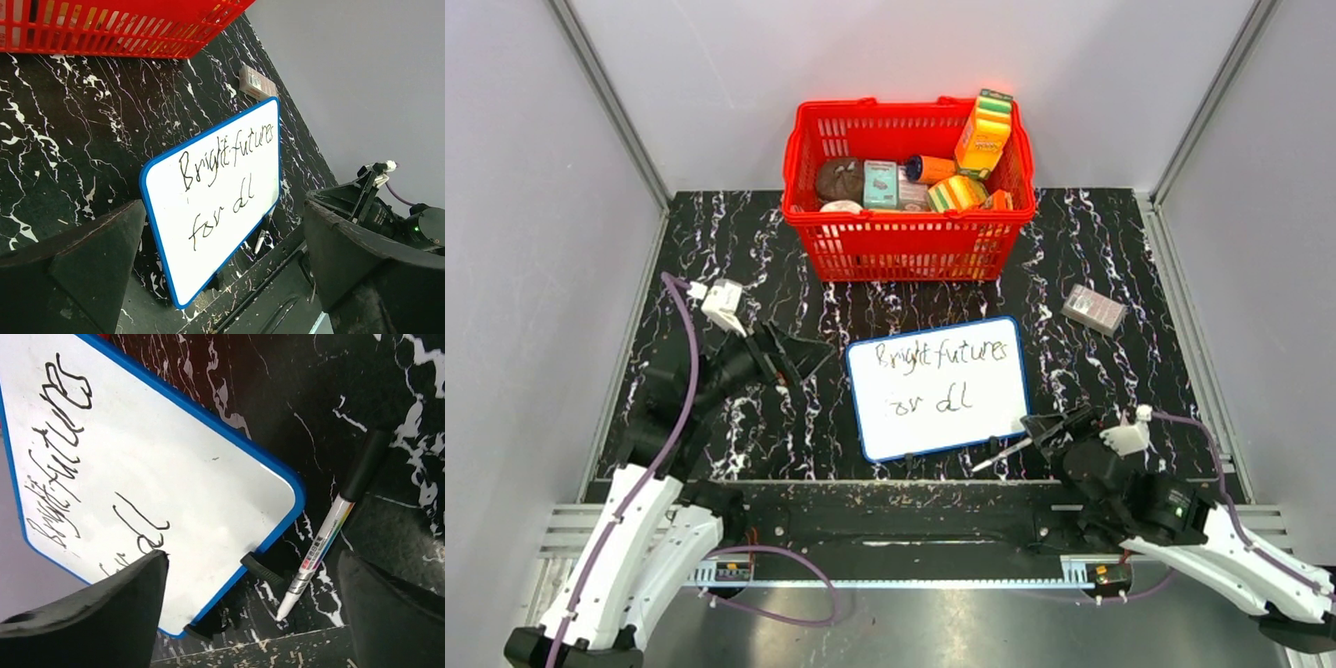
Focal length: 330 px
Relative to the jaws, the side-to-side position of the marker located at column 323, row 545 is 4.2 centimeters to the right.
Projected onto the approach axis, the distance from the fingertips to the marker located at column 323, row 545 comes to 3.8 centimeters.
